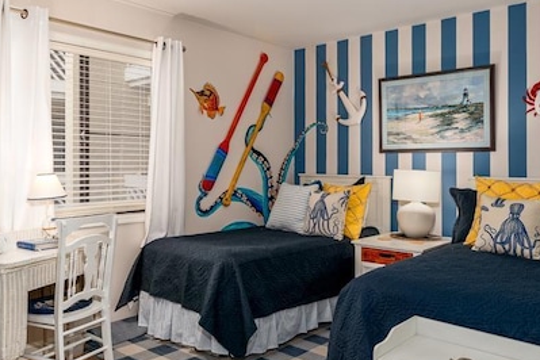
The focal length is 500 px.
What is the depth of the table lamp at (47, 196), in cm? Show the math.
Edges: (56, 174), (42, 235)
Actual size ≈ 37.6 cm
Size in the image = √((56 − 42)² + (235 − 174)²) = 63 px
Depth = focal length × actual size / size in the image = 500 × 37.6 / 63 = 298.4 cm
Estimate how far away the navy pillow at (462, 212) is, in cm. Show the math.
Edges: (460, 188), (463, 242)
Actual size ≈ 37.6 cm
Size in the image = √((463 − 460)² + (242 − 188)²) = 54 px
Depth = focal length × actual size / size in the image = 500 × 37.6 / 54 = 348.1 cm
